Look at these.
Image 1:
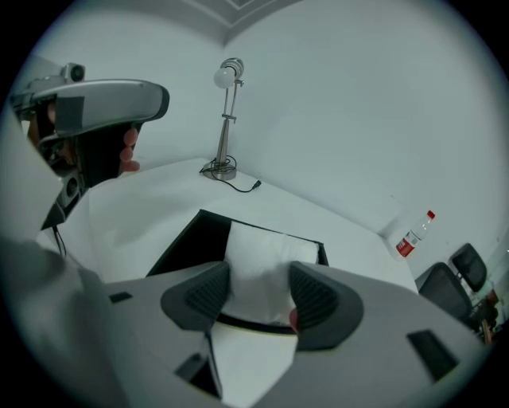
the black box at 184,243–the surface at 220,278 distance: 3.8in
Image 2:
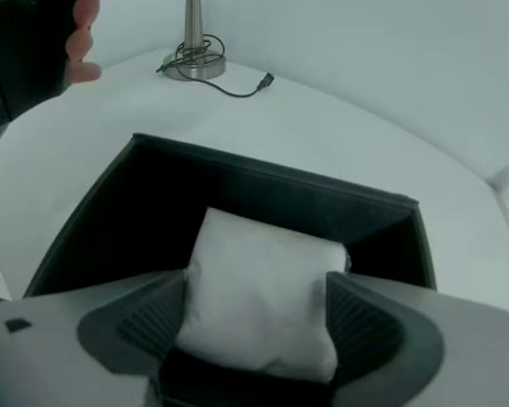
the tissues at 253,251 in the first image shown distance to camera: 4.0in
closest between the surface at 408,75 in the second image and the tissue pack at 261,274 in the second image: the tissue pack at 261,274 in the second image
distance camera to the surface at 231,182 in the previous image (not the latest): 19.2in
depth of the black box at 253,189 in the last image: 4.6in
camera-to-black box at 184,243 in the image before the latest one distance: 5.8in
